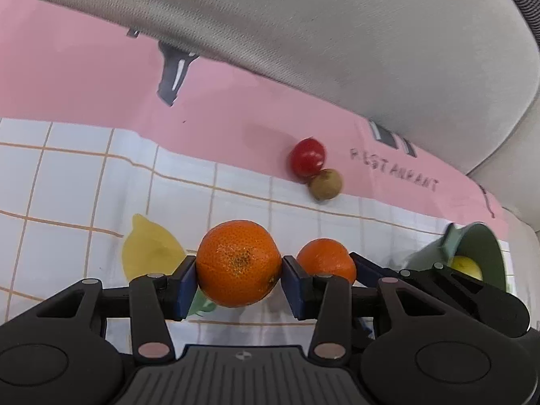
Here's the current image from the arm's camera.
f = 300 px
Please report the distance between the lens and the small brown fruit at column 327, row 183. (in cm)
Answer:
I'd say 24.6 cm.
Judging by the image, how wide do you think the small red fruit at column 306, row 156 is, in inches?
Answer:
I'd say 1.2 in.
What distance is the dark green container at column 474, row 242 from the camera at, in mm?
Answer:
Roughly 258 mm.
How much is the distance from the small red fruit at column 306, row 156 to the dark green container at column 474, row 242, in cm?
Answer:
Around 22.3 cm.
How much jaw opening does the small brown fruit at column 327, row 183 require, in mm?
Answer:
That'd be about 30 mm.
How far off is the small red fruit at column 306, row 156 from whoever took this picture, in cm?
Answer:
Around 24.3 cm.
